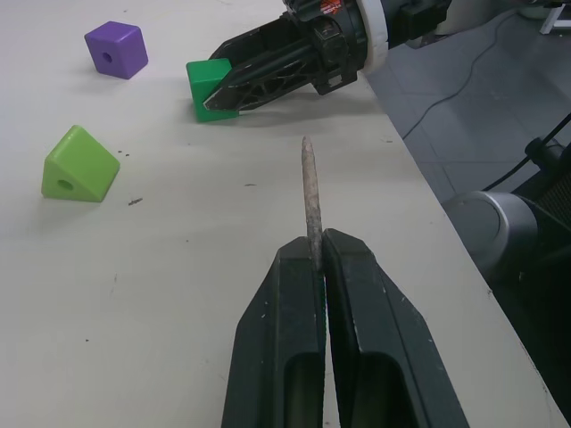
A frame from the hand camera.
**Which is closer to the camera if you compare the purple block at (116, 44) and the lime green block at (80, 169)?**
The lime green block

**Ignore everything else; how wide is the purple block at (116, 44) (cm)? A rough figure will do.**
4 centimetres

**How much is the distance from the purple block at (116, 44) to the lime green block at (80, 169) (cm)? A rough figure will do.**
12 centimetres

